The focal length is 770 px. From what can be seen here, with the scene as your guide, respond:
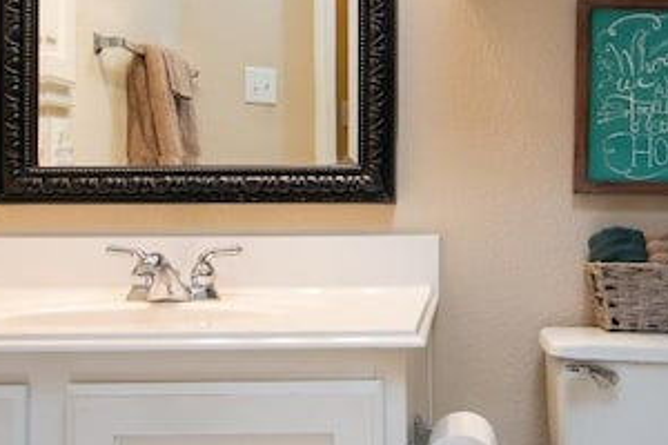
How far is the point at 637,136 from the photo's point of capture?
4.18 ft

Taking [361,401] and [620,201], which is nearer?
[361,401]

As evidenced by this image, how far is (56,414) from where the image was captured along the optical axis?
36.2 inches

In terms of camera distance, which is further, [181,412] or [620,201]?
[620,201]

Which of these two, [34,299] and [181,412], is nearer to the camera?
[181,412]

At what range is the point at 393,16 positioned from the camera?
1.32 meters

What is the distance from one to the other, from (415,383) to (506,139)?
20.0 inches

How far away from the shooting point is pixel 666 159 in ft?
4.15

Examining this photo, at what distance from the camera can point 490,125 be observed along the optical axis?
1329mm

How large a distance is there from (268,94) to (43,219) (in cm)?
45

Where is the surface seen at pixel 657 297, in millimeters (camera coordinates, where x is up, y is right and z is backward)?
(-123, 524, -1181)

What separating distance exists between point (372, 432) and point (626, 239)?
611 mm

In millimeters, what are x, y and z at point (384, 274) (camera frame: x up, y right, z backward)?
(-89, 89, -1321)

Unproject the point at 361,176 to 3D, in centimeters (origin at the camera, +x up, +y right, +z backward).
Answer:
(8, 5, -133)

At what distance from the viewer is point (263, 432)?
88 centimetres

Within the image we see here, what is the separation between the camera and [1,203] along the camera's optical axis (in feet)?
4.73

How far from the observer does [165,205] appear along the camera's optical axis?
1399 millimetres

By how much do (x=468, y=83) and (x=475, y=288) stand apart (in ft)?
1.20

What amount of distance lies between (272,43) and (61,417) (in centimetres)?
70

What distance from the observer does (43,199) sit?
1426 mm

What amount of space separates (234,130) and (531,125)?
52 centimetres
